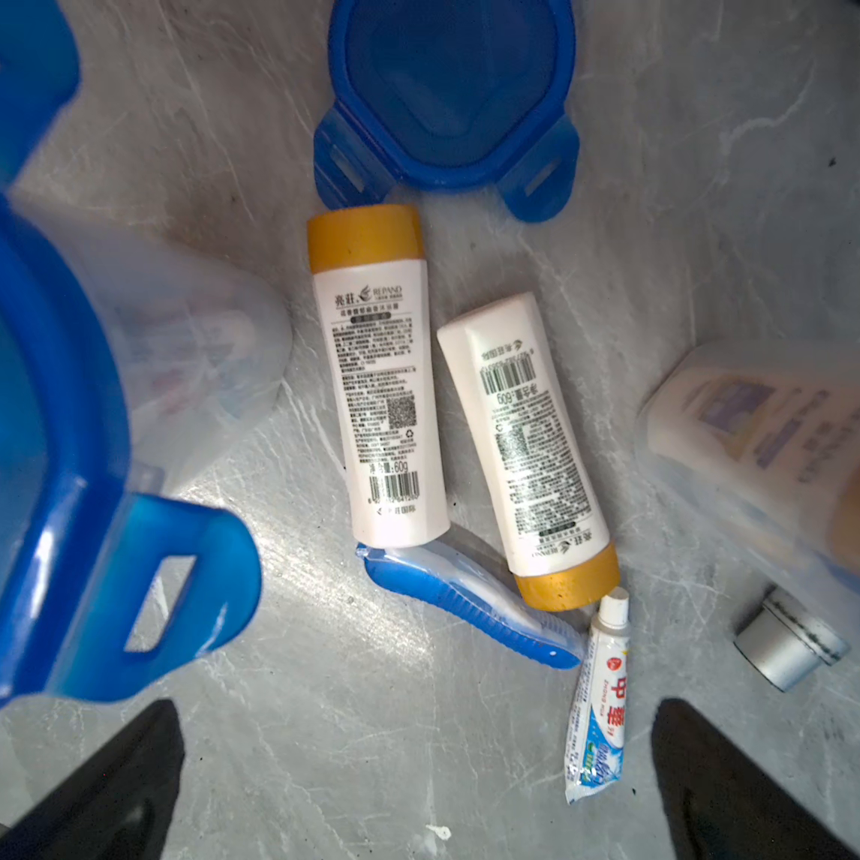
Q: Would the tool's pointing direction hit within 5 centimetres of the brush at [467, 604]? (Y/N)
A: N
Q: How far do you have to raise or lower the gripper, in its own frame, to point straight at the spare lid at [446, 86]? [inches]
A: Up by 4.4 inches
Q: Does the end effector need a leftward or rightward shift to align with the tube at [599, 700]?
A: Right
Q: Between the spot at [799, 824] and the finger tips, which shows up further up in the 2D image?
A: The finger tips
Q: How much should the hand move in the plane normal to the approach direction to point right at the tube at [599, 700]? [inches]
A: Right by 3.2 inches, down by 4.3 inches
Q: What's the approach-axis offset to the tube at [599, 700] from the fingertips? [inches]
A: 3.6 inches
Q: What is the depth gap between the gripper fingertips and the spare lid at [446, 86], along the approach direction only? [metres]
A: 0.150 metres
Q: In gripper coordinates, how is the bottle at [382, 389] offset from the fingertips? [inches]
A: Left by 0.6 inches, up by 0.8 inches, forward by 4.4 inches
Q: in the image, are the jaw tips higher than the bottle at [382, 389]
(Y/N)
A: N
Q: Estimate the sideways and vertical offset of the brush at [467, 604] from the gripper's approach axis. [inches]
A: Right by 0.8 inches, down by 2.7 inches
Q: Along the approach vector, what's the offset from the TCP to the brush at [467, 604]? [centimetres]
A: 10.2 centimetres
